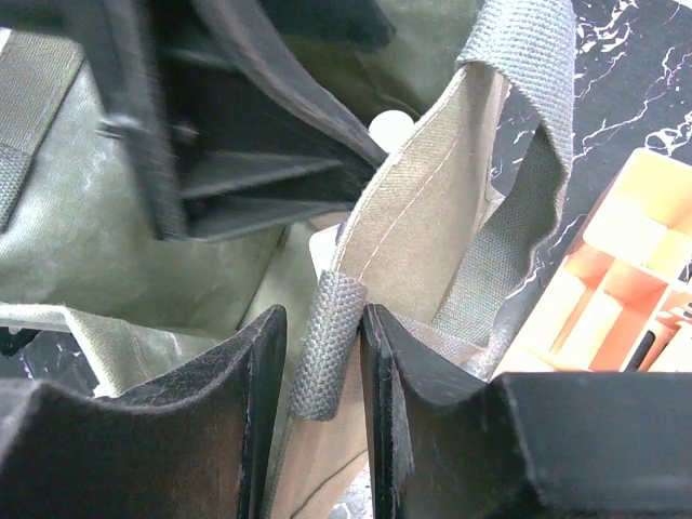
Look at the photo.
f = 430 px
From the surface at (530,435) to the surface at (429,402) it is 2cm.
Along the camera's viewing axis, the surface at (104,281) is 25cm out.
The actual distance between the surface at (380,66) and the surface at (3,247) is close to 22cm.
